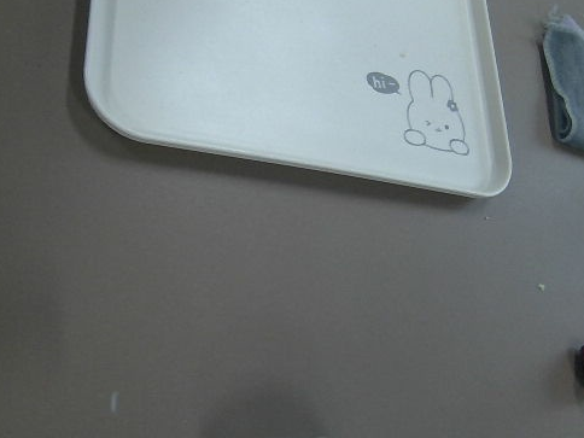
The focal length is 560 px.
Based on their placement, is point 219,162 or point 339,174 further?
point 339,174

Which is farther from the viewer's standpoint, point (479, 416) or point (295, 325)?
point (479, 416)

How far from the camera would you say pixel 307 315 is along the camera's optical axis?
0.32 meters

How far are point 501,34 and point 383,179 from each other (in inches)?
8.51

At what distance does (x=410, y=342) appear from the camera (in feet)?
1.15

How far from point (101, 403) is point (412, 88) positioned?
0.30 metres

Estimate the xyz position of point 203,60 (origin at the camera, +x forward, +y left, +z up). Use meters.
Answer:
(0.336, 0.053, 0.095)

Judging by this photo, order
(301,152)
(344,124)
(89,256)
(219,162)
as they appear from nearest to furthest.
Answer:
(89,256) < (219,162) < (301,152) < (344,124)

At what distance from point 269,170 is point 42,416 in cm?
18.0

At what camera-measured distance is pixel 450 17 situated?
1.510 ft

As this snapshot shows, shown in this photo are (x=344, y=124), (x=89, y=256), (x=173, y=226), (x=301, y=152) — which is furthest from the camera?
(x=344, y=124)

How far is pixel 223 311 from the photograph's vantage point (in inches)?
11.71

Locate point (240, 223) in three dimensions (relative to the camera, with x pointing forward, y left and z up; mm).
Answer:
(318, 29, -3)

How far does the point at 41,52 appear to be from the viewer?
0.29m

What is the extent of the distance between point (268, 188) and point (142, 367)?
0.412ft

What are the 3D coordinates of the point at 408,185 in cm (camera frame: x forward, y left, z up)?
(37.7, -7.6, 2.2)

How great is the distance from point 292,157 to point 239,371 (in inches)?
5.11

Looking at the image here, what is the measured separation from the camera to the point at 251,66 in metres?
0.35

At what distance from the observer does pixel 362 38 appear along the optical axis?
40.6 centimetres

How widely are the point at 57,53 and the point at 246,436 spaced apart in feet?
0.74

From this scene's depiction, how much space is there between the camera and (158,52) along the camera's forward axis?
32.2 cm

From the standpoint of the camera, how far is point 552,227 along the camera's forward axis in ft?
1.47

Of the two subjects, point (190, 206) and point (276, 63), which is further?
point (276, 63)
